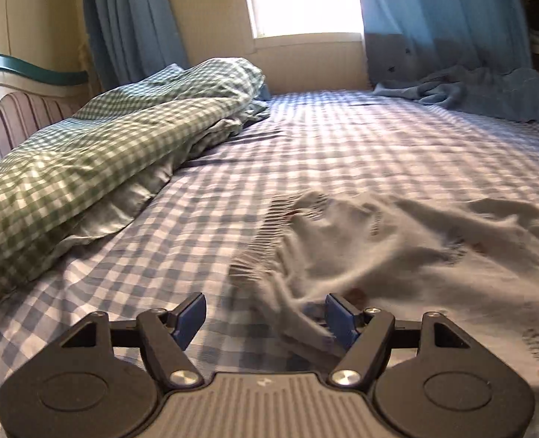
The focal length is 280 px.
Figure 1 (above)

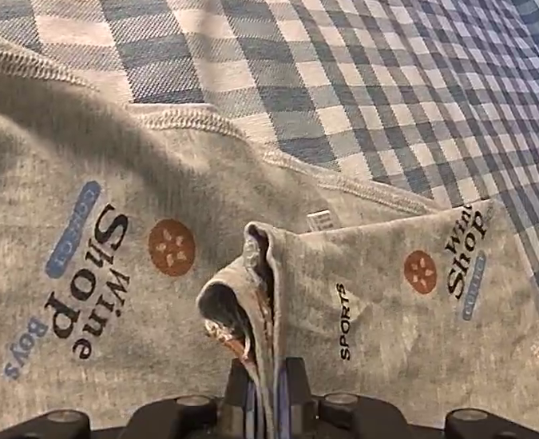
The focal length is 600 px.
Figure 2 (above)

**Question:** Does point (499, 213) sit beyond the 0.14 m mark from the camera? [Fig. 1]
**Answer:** yes

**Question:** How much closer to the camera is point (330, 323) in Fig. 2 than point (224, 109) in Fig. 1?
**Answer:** 0.391 m

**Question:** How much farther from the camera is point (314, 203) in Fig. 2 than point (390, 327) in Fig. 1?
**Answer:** 0.139 m

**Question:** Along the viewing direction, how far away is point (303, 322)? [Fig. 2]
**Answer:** about 0.176 m

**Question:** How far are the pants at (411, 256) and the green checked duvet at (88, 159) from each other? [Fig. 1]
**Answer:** about 0.404 m

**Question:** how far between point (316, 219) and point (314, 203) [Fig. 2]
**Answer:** about 0.007 m

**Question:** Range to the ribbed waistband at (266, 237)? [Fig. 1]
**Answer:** about 0.240 m

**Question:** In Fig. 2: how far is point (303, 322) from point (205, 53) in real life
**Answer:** about 0.118 m

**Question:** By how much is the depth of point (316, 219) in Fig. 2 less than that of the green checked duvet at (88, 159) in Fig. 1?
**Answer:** 0.104 m

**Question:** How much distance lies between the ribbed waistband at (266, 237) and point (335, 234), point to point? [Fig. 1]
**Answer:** about 0.060 m

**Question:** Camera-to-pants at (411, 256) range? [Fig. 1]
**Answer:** about 0.190 m

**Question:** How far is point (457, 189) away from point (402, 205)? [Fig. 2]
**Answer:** about 0.074 m

